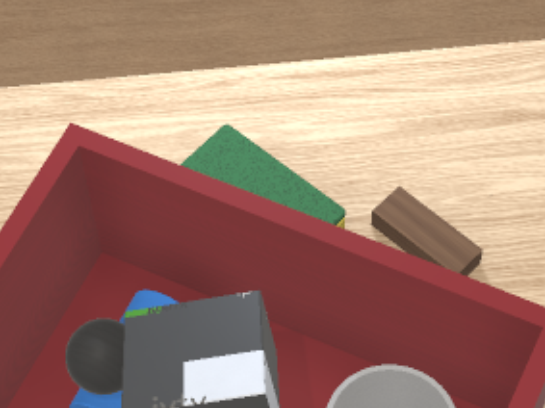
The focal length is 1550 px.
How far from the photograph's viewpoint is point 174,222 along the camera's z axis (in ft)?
2.939

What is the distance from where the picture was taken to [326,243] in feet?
2.747

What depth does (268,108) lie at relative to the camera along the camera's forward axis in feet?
3.390

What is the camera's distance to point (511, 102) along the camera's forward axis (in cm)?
103.3

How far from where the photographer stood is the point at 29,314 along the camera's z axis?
0.895 metres

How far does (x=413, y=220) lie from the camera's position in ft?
3.165

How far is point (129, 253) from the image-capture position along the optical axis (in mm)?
954

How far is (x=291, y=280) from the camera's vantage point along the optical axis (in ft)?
2.915

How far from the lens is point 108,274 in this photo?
96.3 cm
